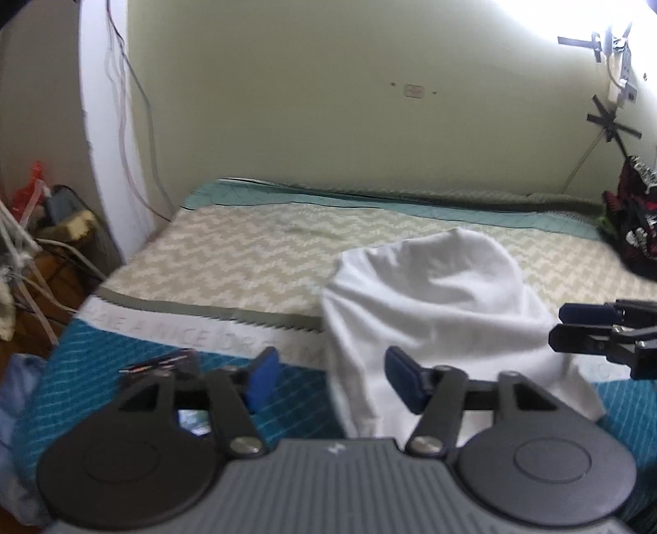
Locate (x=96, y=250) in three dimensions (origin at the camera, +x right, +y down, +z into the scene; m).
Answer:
(-0.506, -0.064, 0.494)

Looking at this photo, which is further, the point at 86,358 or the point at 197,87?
the point at 197,87

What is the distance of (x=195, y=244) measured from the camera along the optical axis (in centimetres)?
43.3

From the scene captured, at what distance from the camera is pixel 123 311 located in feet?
0.987

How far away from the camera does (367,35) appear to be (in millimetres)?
441

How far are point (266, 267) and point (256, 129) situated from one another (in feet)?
1.168

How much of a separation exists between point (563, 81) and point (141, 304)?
0.880 m

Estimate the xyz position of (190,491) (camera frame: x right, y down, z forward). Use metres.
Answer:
(-0.027, 0.039, 0.042)

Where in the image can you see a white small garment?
[435,312]

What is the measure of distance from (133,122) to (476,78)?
756 millimetres

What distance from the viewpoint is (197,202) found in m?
0.567

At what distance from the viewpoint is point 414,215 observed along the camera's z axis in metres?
0.518

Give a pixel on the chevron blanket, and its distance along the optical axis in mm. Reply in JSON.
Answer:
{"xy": [254, 254], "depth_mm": 405}

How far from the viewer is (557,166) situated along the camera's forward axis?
0.549 metres

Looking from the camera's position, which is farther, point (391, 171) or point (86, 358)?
point (391, 171)

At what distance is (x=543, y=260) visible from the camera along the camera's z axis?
402 mm

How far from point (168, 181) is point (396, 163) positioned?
1.695ft

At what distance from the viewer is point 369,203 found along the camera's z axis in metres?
0.554

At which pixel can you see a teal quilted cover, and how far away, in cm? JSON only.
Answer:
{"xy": [123, 361], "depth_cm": 24.3}
